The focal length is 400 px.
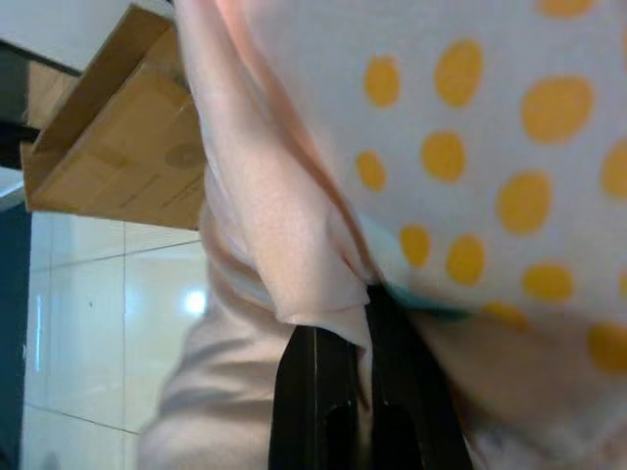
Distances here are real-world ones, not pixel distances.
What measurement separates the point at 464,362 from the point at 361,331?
2.0 centimetres

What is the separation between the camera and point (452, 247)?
0.071 m

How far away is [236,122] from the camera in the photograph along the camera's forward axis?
8.0cm

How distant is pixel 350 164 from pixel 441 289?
0.029 meters

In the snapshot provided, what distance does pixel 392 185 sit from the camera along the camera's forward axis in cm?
6.9

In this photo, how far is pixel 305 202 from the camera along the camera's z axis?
2.99 inches

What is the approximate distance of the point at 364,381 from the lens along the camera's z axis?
0.240 feet

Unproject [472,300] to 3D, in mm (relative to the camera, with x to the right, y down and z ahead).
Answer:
(29, 13, 73)

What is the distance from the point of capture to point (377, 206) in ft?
0.238

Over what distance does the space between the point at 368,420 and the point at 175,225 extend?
861 mm

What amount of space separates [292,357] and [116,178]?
75.3 centimetres

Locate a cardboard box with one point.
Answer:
(119, 147)

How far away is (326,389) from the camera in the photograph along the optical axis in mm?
69

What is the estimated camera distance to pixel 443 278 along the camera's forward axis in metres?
0.073

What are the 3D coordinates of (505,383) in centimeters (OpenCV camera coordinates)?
(3.5, 2.8, 7.1)
